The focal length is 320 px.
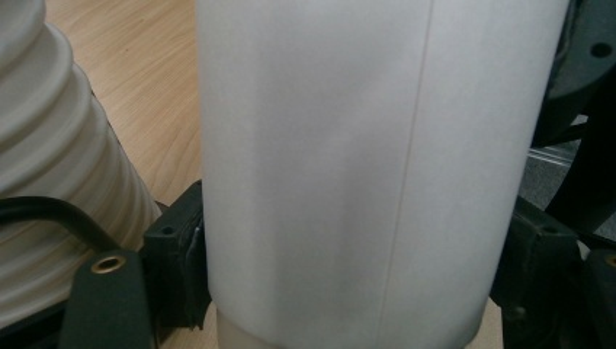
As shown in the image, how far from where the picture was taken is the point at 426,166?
0.168 feet

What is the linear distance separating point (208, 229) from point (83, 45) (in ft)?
1.256

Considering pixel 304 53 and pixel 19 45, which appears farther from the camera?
pixel 19 45

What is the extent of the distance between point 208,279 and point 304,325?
0.027 metres

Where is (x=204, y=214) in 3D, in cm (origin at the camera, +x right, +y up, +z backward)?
(-2.3, -0.9, -7.1)

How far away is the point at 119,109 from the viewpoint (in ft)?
0.930

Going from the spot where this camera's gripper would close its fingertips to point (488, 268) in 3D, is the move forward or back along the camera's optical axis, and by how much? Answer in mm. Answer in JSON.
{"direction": "back", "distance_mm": 49}

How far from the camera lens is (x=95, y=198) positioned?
108 millimetres

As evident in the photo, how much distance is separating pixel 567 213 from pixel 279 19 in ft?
1.501

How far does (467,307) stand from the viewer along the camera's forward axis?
6.5 centimetres

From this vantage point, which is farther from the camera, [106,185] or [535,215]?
[106,185]

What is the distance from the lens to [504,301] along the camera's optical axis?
0.239ft

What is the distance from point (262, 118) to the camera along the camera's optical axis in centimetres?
5.2

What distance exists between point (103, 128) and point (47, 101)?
0.028m

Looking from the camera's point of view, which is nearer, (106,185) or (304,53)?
(304,53)

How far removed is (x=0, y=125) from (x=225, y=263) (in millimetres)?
64

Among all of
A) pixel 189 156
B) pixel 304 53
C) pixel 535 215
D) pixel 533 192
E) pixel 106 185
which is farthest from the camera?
pixel 533 192

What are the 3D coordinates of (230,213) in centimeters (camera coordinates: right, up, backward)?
(-1.5, -0.7, -6.1)

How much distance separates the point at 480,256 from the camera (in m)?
0.061

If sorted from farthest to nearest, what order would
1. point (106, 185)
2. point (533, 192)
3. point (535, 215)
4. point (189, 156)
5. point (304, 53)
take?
point (533, 192) → point (189, 156) → point (106, 185) → point (535, 215) → point (304, 53)

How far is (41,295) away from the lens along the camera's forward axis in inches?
4.23

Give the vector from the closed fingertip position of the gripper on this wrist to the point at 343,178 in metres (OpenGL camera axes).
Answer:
(-0.004, 0.007, 0.061)

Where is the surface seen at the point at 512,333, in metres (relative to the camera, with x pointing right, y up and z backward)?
(0.048, -0.037, -0.073)

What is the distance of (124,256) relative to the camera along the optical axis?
0.065 meters

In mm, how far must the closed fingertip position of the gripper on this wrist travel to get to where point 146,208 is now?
93

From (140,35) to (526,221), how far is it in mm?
415

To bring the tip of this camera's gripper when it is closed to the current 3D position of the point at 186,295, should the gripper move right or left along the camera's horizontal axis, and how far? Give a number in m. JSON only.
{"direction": "left", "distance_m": 0.036}
